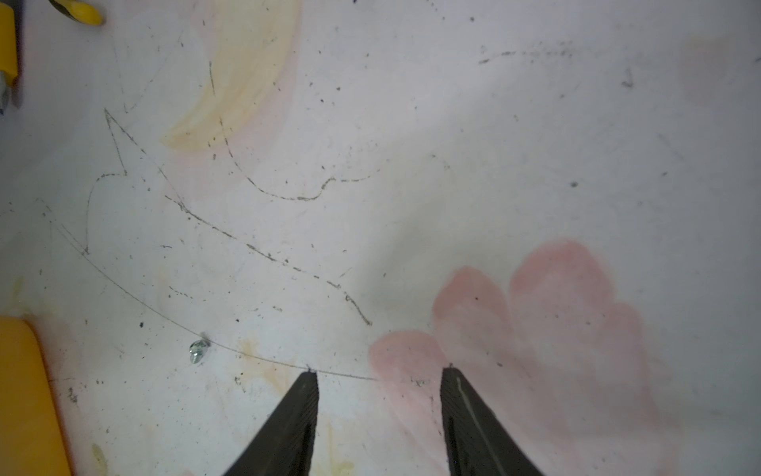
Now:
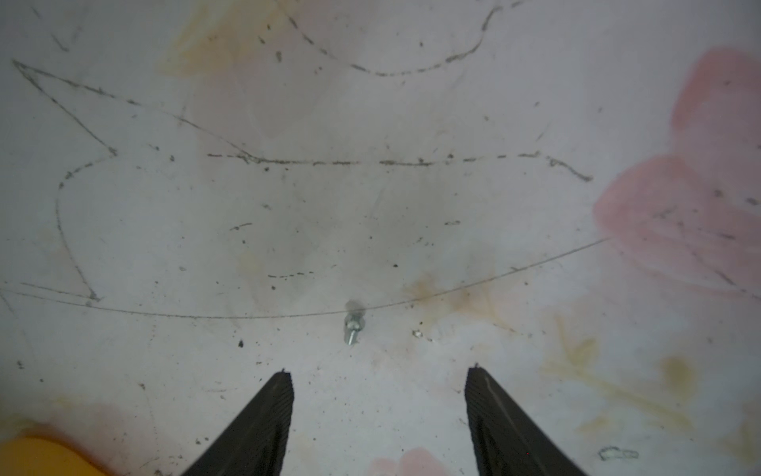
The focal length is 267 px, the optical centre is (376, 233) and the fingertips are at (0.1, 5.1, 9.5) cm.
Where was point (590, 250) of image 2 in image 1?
[361, 382]
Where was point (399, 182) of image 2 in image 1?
[254, 263]
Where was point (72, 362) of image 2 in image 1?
[62, 285]
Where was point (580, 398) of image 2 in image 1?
out of view
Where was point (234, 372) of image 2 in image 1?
[131, 342]
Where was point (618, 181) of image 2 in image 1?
[389, 337]
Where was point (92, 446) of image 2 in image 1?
[48, 348]
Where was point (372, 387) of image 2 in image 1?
[201, 406]
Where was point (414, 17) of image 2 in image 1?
[286, 164]
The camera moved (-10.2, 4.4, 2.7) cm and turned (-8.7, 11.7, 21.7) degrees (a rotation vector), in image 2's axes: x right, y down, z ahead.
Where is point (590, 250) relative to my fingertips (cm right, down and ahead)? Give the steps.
Same point in image 1: (361, 382)
Lens distortion: small
With the camera's turn undone = (361, 382) rotated by (8.7, -11.7, -21.7) degrees = (356, 340)
Parallax in x = 356 - 590 = -234 px
Pixels from centre = 356 - 376 = -20 px
Depth = (focal length * move right - pixels from centre * move ahead) / parallax = (267 * (-10.2) - (-20) * 2.7) / (-234) = (-2723.4 - (-54)) / (-234) = -2669.4 / (-234) = 11.4 cm
Right of the camera = (x - centre x) * depth / focal length = (590 - 376) * 11.4 / 267 = 9.1 cm
Down from the camera = (y - centre y) * depth / focal length = (250 - 233) * 11.4 / 267 = 0.7 cm
From the fingertips = (right, down, depth) - fingertips = (9.1, 0.7, 11.4) - (0.1, 5.1, 9.5) = (9.0, -4.4, 1.9) cm
If I closed now, would that point be between the fingertips? no
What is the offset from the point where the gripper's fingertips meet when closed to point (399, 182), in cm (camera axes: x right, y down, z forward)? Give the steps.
Same point in image 1: (254, 263)
Lens distortion: small
With the camera's turn undone = (254, 263) rotated by (8.7, -11.7, -21.7) degrees = (200, 282)
Parallax in x = 200 - 399 = -199 px
Pixels from centre = 200 - 376 = -176 px
Depth = (focal length * move right - pixels from centre * move ahead) / parallax = (267 * (-10.2) - (-176) * 2.7) / (-199) = (-2723.4 - (-475.2)) / (-199) = -2248.2 / (-199) = 11.3 cm
Right of the camera ~ 1.0 cm
Down from the camera ~ -2.0 cm
From the fingertips = (right, down, depth) - fingertips = (1.0, -2.0, 11.3) - (0.1, 5.1, 9.5) = (0.9, -7.1, 1.8) cm
If I closed now, would that point be between the fingertips? no
